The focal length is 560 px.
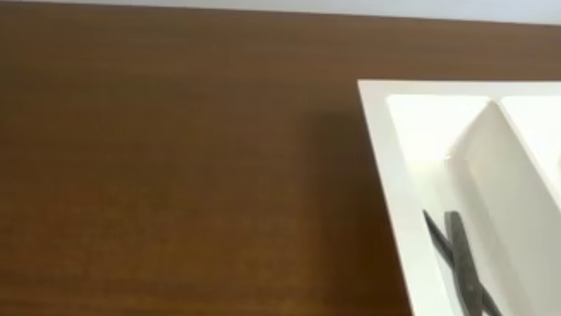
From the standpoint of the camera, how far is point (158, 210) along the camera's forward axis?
0.357m

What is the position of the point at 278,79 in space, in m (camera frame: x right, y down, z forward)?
(-0.001, -0.068, 0.493)

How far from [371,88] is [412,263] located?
0.157m

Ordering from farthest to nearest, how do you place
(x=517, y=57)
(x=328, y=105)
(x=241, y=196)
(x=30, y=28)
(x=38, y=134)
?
1. (x=30, y=28)
2. (x=517, y=57)
3. (x=328, y=105)
4. (x=38, y=134)
5. (x=241, y=196)

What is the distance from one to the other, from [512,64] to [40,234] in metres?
0.427

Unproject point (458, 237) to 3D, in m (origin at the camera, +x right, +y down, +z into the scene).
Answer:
(0.108, 0.048, 0.332)

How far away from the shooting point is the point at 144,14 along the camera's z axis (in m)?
0.604

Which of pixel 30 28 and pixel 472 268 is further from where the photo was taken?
pixel 30 28

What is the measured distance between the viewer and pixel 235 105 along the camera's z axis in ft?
1.506

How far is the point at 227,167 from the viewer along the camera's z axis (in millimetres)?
394

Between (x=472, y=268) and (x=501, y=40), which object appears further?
(x=501, y=40)

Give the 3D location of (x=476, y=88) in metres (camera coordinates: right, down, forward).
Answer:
(0.135, -0.048, 0.381)

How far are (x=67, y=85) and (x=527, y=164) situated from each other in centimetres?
37.0

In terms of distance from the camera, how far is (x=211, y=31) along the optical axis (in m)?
0.570

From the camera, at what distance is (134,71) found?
1.650 feet

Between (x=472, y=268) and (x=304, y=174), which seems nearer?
(x=472, y=268)

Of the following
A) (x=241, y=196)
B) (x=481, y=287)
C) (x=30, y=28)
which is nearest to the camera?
(x=481, y=287)

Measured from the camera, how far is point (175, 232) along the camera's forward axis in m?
0.342

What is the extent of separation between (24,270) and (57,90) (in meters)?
0.205

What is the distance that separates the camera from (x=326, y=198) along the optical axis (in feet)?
1.203

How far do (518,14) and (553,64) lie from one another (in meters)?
0.096

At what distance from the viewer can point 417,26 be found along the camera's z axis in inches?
23.02

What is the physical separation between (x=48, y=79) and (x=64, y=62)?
0.107 feet
